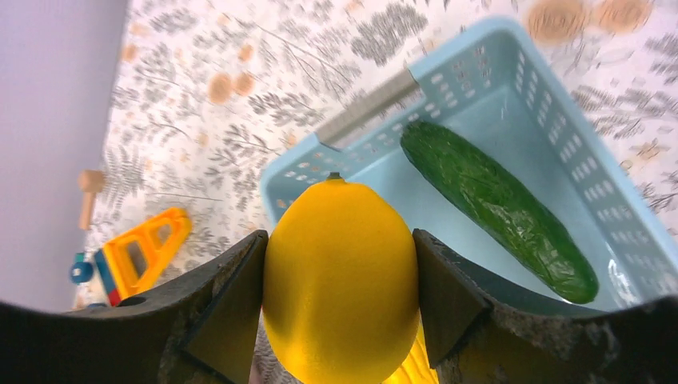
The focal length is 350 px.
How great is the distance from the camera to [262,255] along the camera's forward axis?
13.3 centimetres

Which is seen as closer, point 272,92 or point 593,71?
point 593,71

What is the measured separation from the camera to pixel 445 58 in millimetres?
216

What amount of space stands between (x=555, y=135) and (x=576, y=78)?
6.6 centimetres

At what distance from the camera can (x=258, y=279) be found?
128 mm

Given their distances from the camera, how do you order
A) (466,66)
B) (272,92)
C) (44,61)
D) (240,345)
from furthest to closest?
(44,61) > (272,92) > (466,66) > (240,345)

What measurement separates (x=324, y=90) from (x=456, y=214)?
0.183 metres

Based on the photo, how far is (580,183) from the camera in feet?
0.749

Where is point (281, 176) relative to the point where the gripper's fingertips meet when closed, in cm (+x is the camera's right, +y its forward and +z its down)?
(-4.8, 12.9, -3.4)

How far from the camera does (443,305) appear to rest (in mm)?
104

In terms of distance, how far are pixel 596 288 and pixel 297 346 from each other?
209 millimetres

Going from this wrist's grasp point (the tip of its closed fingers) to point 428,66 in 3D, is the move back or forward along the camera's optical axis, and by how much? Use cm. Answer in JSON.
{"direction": "forward", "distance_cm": 7.1}

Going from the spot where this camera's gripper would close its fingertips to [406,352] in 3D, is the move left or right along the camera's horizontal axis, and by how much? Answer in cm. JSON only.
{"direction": "right", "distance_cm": 2.4}

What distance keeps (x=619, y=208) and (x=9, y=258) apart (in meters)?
0.772

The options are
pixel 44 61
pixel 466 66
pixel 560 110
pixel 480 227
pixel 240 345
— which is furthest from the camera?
pixel 44 61

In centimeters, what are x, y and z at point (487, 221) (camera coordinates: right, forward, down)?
(10.2, 24.2, 1.8)

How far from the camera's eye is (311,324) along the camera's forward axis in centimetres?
11.1

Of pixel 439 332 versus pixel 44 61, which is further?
pixel 44 61

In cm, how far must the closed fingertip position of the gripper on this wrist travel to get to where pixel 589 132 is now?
14.1

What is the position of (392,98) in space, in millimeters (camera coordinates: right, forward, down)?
(35, 236, -66)

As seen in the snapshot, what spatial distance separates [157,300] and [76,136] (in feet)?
2.227

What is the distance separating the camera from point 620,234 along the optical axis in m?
0.204

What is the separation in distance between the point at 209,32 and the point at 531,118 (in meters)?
0.402

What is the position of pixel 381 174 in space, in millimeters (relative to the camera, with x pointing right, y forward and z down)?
(36, 319, -20)

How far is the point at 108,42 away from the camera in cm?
60.9

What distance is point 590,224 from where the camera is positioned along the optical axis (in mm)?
241

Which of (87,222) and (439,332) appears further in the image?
(87,222)
